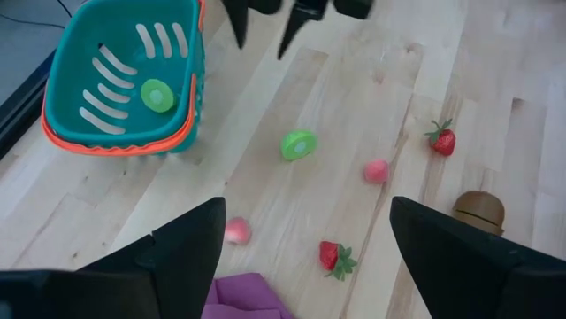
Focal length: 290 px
(1) With respect to the gripper, is the basket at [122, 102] located on the left or on the right?
Solution: Left
(2) I'm aiming for the red strawberry at [440, 137]: left or right from here?
Solution: Right
(3) Give the depth of the red strawberry at [440, 137] relative to the camera. I need it in inches. Roughly is fine.
Solution: 15 inches
